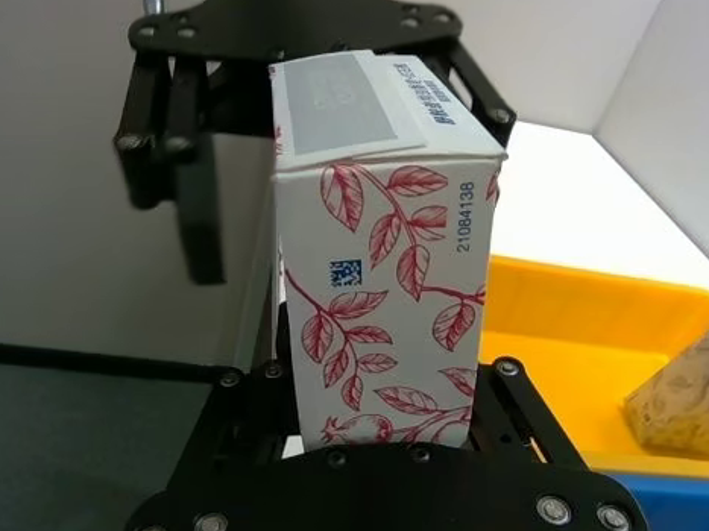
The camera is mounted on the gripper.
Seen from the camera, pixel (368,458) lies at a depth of 12.2 centimeters.
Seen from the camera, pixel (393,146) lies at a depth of 9.8 centimeters.
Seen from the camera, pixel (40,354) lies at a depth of 111.0 centimeters.
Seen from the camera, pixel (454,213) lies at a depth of 10.2 centimeters.
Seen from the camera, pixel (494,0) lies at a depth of 76.9 centimeters.
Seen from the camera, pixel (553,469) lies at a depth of 11.9 centimeters.
